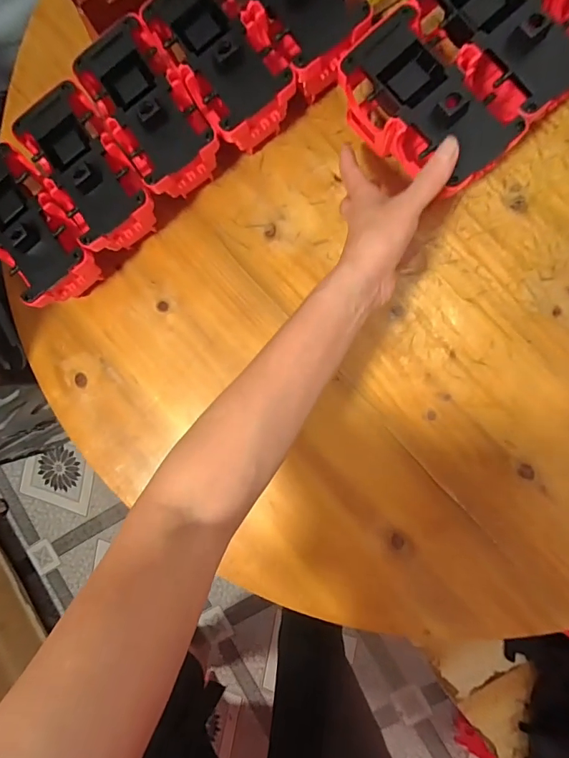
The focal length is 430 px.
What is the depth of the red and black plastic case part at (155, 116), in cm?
44.2
